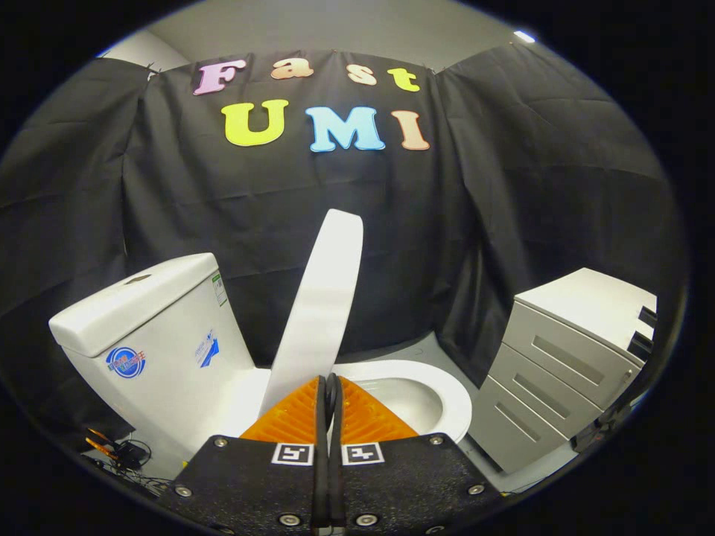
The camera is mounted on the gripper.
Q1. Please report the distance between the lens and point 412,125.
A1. roughly 110.7 cm

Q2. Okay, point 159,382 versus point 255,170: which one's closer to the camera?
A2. point 159,382

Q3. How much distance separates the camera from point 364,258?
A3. roughly 109.3 cm

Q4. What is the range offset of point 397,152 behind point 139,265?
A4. roughly 35.3 cm

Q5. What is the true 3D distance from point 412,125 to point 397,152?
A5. roughly 25.1 cm

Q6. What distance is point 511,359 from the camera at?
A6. roughly 44.5 cm

